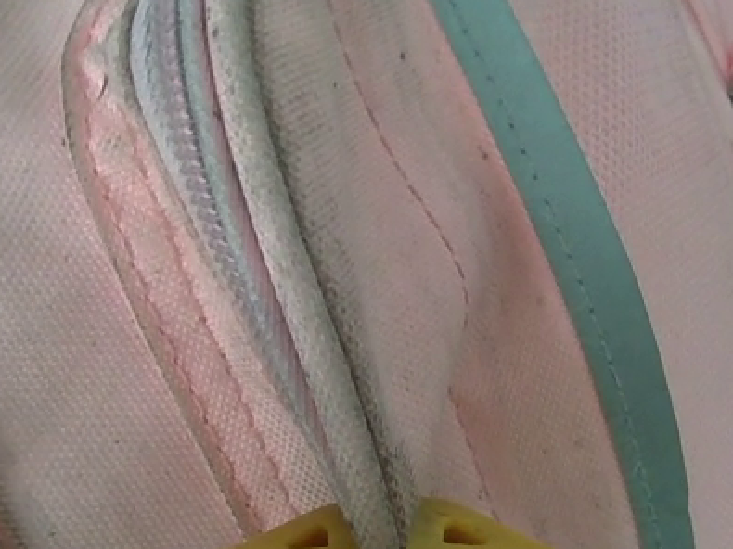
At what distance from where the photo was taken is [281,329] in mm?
81

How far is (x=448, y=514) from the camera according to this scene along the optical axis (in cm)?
8.6

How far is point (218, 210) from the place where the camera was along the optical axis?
8.0 centimetres

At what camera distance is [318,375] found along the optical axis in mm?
79

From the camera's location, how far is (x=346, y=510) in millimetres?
80
